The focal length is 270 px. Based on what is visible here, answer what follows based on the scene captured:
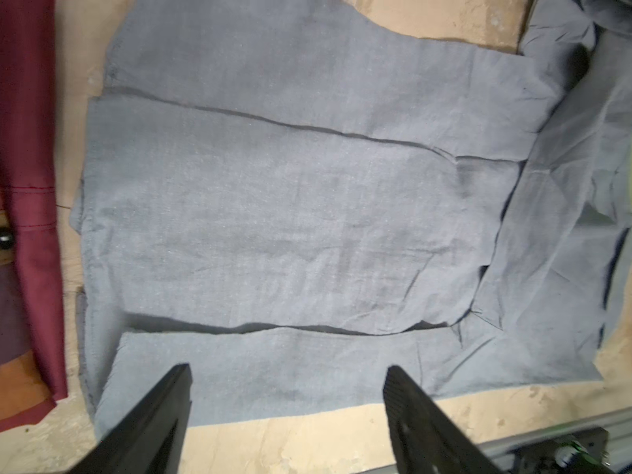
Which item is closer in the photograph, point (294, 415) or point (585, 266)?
point (294, 415)

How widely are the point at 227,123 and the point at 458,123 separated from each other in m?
0.221

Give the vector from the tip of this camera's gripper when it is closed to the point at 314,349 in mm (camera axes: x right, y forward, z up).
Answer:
(9, 151, -48)

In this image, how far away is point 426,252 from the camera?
27.3 cm

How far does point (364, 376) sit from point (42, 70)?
33.2cm

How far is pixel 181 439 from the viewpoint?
0.083 m

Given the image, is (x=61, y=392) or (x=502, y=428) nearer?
(x=61, y=392)

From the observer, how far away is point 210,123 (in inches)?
7.40

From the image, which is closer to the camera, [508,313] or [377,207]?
[377,207]

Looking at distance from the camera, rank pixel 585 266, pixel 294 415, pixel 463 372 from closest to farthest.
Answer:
pixel 294 415 < pixel 463 372 < pixel 585 266

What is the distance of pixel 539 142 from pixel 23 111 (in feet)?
1.461

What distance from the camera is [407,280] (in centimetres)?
27.2

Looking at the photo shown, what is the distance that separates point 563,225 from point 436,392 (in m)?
0.225

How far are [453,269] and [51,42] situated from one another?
0.369m

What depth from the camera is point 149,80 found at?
172 millimetres

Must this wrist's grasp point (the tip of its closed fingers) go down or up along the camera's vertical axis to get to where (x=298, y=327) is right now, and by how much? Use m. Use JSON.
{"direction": "down", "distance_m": 0.027}

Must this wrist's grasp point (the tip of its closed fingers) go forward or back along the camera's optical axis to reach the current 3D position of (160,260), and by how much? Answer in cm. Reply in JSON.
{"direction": "forward", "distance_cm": 8.5}

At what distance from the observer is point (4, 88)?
0.419ft

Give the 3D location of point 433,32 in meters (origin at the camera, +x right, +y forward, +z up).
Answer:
(0.106, 0.251, 0.175)

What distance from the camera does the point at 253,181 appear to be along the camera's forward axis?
8.12 inches

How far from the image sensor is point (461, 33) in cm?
26.3

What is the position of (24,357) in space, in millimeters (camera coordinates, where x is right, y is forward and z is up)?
(-185, 150, -72)

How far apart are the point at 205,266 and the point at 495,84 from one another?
0.326m

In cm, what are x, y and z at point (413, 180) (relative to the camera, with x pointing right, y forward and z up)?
(8.7, 25.4, 4.9)

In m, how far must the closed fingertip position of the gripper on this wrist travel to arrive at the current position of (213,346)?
0.127

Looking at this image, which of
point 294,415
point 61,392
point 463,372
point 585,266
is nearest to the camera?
point 61,392

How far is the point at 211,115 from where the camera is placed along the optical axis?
18.8 centimetres
